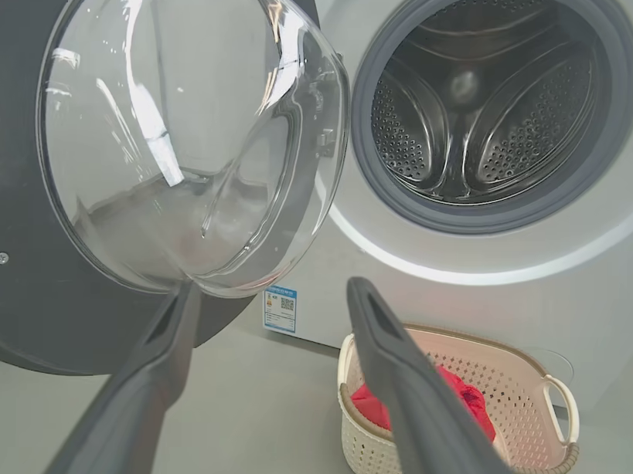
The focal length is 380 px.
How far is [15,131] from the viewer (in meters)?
0.183

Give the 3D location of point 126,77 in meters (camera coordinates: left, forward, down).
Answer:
(0.115, 0.217, -0.098)

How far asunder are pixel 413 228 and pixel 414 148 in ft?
0.413

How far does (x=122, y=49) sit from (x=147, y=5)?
32 mm

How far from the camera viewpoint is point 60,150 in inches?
8.13

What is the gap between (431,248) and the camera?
0.597m

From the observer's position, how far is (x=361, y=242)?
0.615 meters

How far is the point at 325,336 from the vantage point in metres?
0.692

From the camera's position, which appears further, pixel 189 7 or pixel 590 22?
pixel 590 22

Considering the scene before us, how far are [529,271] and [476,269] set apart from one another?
2.69 inches

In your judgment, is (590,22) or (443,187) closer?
(590,22)

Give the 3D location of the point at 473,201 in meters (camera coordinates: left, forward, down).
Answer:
(-0.234, 0.603, -0.052)

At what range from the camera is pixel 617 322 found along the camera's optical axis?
549 mm

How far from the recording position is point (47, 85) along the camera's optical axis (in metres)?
0.190

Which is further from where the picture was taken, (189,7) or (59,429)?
(59,429)

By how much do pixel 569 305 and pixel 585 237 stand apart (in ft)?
0.318

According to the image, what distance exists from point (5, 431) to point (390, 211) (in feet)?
2.060

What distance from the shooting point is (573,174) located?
51.6 cm

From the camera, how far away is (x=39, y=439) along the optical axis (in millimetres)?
448

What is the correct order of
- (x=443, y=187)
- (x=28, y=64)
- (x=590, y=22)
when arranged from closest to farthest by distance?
(x=28, y=64) < (x=590, y=22) < (x=443, y=187)

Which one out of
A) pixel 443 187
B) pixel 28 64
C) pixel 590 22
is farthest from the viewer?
pixel 443 187

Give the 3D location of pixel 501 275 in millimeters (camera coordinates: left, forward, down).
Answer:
(-269, 585, 58)

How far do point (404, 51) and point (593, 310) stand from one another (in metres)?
0.435
